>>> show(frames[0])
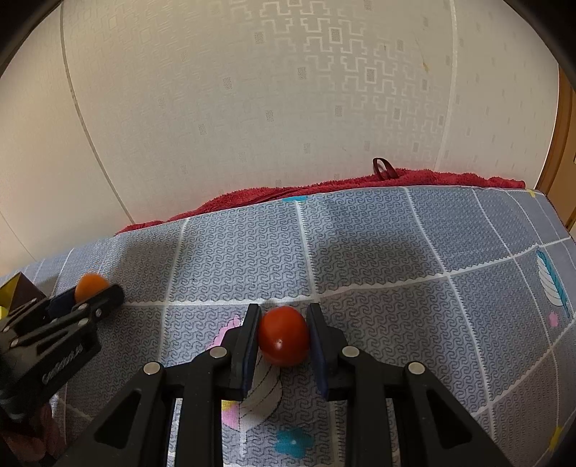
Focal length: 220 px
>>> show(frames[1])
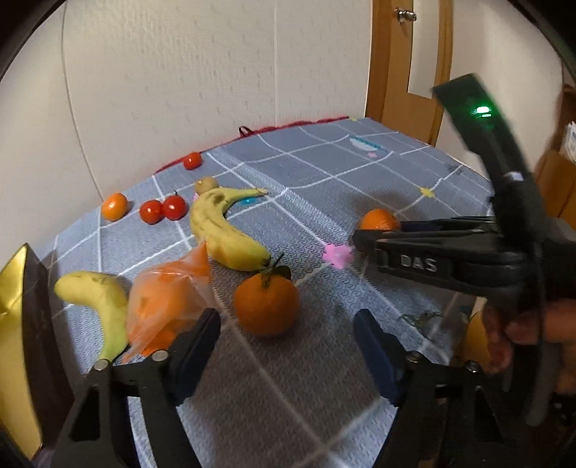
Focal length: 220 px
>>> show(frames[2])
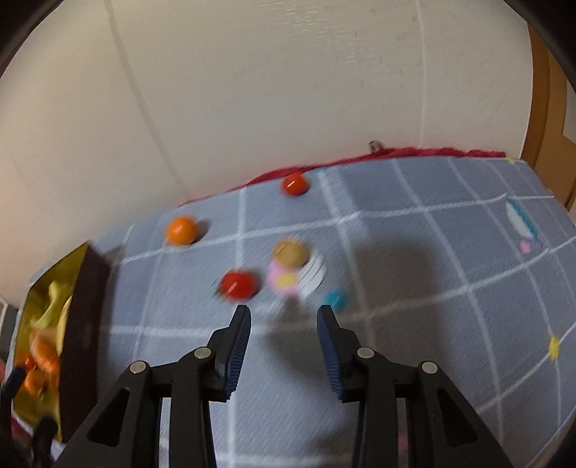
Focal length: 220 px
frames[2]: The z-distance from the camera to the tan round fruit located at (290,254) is 18.6 cm.
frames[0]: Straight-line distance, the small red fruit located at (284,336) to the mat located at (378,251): 9.8 cm.
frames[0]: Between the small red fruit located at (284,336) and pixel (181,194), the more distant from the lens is pixel (181,194).
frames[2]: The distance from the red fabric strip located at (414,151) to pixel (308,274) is 26.5 cm.
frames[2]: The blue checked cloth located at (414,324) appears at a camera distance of 14.3 cm.
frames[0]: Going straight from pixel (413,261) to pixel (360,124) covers 13.8 cm.
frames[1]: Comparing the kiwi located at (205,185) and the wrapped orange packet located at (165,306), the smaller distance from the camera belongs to the wrapped orange packet.
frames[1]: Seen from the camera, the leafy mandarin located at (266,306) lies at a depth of 12.3 cm.
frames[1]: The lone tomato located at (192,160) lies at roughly 30.7 cm from the camera.
